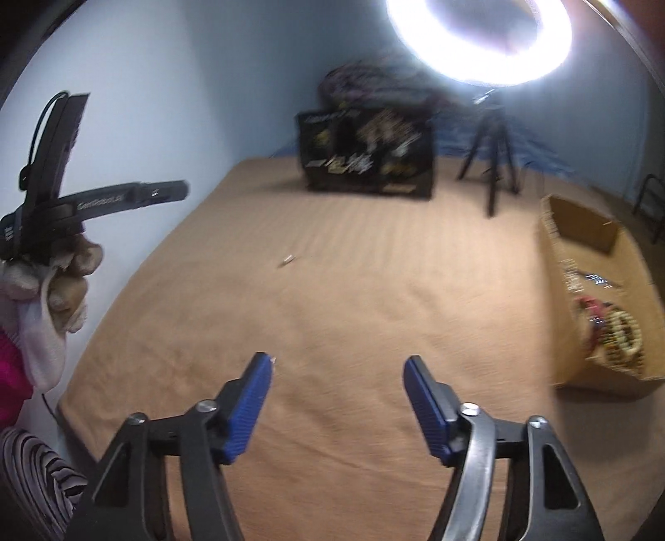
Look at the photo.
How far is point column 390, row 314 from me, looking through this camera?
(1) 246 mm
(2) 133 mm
1
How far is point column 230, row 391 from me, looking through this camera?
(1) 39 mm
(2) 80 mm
2
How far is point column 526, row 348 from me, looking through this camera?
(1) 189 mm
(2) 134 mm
1
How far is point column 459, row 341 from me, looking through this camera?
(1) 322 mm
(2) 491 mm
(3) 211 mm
3
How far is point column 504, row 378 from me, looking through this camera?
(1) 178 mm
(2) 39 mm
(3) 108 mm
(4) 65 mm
1
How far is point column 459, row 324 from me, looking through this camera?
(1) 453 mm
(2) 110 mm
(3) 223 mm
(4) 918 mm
3
